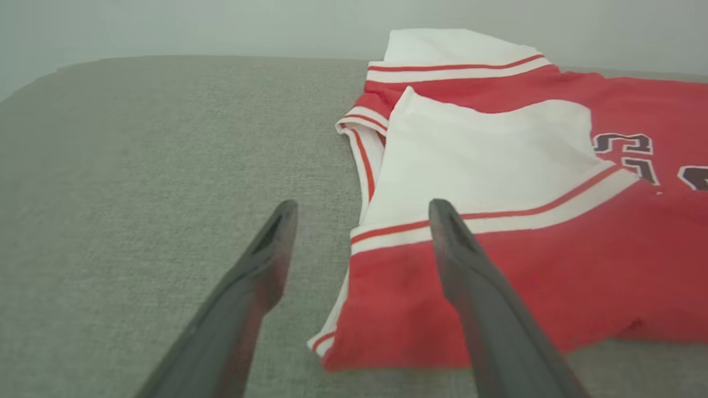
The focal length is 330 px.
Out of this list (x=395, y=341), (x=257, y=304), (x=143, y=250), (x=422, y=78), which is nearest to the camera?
(x=257, y=304)

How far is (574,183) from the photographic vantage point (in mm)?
188

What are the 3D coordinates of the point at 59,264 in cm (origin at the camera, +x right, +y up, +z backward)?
(-15.3, -3.4, -16.7)

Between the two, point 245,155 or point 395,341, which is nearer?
point 395,341

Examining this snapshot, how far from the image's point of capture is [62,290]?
15.7cm

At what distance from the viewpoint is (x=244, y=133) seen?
0.231 metres

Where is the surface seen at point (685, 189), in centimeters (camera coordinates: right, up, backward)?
(19.6, 0.5, -18.3)

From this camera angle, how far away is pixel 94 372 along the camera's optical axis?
133 millimetres

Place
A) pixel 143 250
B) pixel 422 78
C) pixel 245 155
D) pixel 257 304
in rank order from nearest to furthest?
pixel 257 304 < pixel 143 250 < pixel 245 155 < pixel 422 78

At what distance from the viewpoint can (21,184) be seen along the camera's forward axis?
211 millimetres

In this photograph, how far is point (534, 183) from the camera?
0.624 ft

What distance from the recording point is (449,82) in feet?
0.843

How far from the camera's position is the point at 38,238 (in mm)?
179

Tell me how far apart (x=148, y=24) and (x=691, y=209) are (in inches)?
24.51

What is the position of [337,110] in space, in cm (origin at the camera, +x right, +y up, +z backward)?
(-1.2, 6.6, -24.6)

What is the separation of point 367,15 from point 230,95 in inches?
10.86

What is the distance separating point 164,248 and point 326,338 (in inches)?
3.87

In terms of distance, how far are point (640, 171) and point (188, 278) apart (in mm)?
267

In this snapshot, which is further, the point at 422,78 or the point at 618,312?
the point at 422,78

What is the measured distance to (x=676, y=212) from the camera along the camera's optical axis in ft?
0.564

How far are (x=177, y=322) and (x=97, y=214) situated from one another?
0.306 ft

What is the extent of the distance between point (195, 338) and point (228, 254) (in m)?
0.107

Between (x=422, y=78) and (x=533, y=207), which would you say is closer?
(x=533, y=207)
